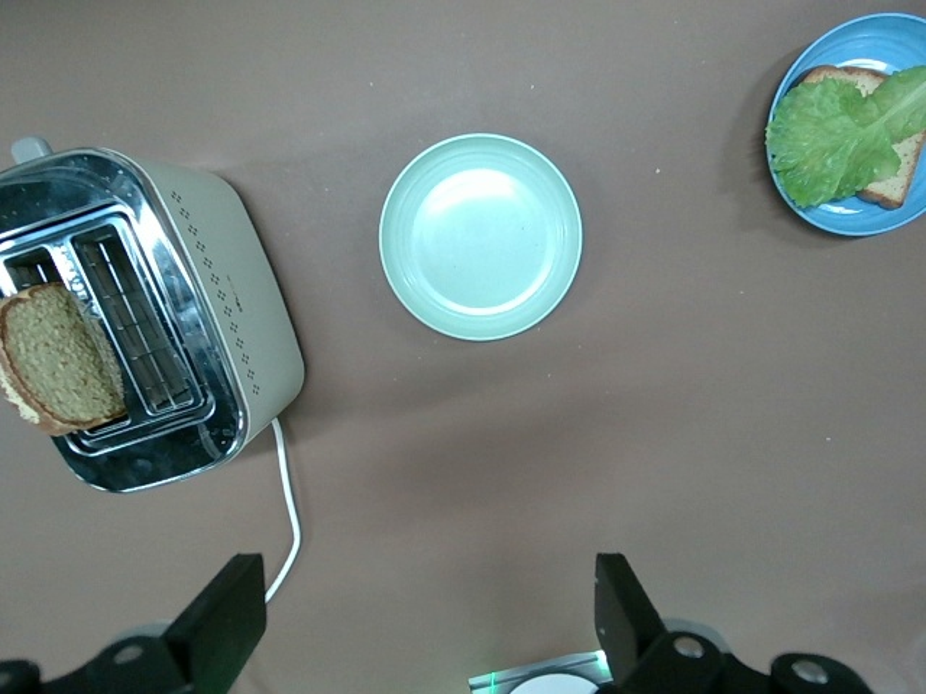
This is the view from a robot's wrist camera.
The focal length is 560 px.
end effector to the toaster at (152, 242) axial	0.24 m.
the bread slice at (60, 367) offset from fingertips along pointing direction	0.23 m.
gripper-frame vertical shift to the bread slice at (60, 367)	Up by 0.03 m.
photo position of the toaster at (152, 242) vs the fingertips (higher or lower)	Higher.
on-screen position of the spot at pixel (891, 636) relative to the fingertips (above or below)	Below.
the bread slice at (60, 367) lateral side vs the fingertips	Left.
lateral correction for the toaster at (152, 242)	Left.
